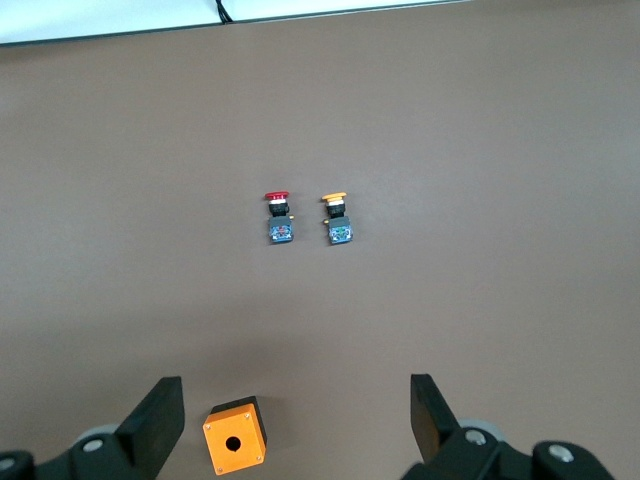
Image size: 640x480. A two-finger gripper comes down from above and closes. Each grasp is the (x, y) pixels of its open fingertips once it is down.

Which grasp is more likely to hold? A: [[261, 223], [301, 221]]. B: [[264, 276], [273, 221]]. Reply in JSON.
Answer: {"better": "A", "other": "finger_hits_object"}

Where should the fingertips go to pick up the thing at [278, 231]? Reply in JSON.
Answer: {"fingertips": [[263, 218], [297, 215]]}

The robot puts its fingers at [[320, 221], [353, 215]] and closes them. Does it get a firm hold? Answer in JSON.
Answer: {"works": true}

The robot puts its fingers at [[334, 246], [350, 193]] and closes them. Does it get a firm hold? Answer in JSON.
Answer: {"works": true}

